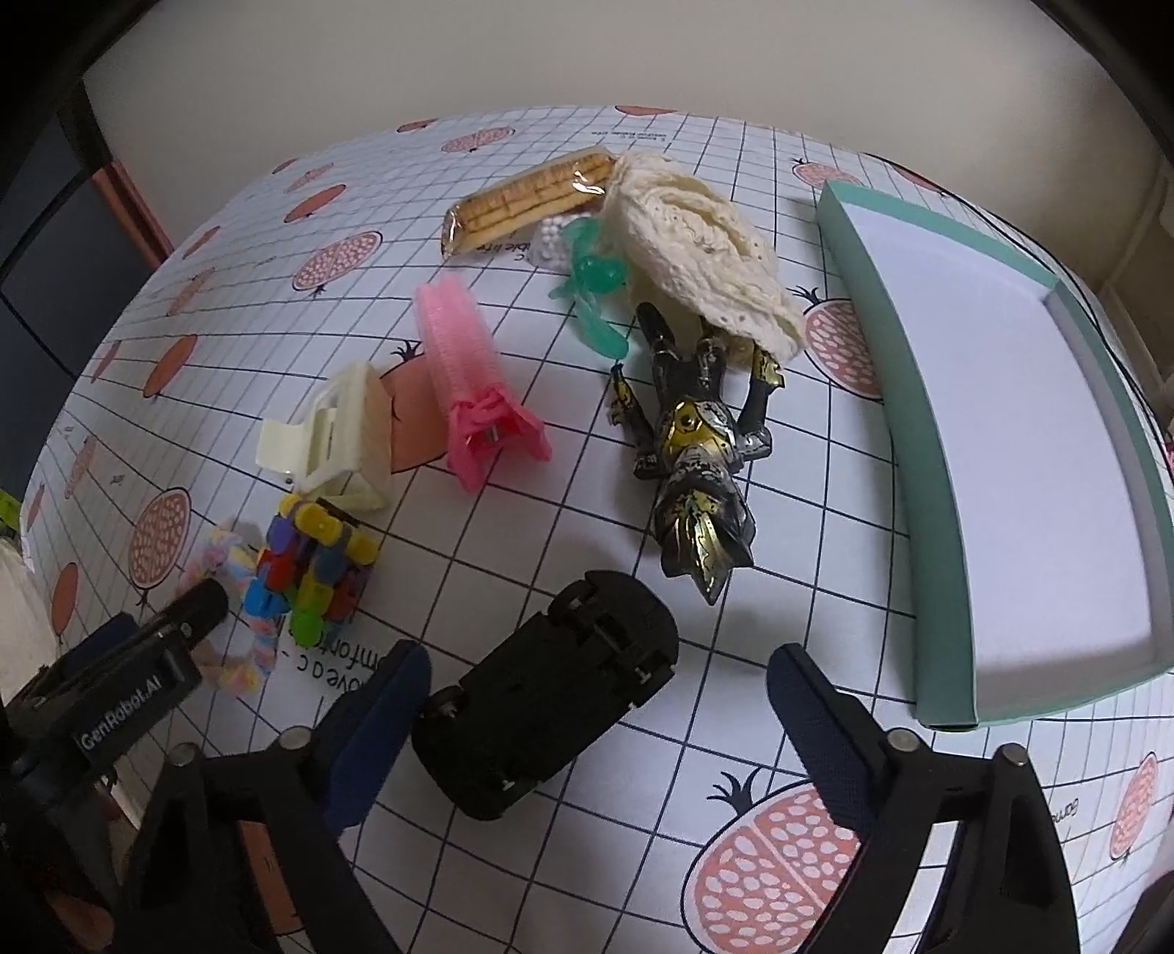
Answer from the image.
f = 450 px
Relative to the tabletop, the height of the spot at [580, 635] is 0.02 meters.
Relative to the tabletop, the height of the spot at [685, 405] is 0.03 meters.
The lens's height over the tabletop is 0.13 meters.
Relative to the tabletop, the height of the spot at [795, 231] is 0.00 meters.
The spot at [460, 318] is 0.02 meters above the tabletop.
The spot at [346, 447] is 0.03 meters above the tabletop.
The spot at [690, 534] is 0.03 meters above the tabletop.
